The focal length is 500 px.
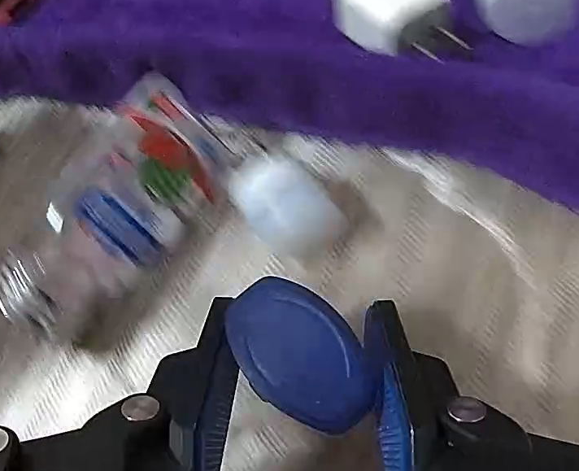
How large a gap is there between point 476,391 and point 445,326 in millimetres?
20

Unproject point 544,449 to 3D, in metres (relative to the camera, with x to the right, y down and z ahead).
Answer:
(0.043, 0.038, 0.072)

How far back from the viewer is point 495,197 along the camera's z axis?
142 mm

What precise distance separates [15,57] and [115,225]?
10.8 centimetres

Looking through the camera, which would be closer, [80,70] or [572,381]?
[572,381]

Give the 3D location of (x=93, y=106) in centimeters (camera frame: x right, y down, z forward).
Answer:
(-8.0, -5.1, 18.7)

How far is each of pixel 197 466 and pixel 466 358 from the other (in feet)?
0.259

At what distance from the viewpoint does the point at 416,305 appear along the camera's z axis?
5.20 inches

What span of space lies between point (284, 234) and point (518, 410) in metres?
0.078

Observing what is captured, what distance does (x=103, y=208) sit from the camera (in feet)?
0.414

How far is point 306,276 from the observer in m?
0.142

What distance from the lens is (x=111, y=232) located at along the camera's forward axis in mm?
127

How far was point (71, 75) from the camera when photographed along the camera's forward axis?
17.2cm

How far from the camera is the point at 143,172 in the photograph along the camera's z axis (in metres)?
0.133

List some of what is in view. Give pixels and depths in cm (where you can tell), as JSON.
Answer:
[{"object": "blurred clear bottle", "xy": [132, 194]}, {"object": "white charger plug", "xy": [388, 7], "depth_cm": 14.7}, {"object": "blue round cap", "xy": [300, 365], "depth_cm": 9.3}, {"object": "white cap", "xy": [286, 202], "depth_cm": 13.0}]

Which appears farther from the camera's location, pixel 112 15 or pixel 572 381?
pixel 112 15

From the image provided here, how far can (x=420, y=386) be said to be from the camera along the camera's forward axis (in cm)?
8.6

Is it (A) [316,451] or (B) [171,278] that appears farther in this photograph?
(B) [171,278]
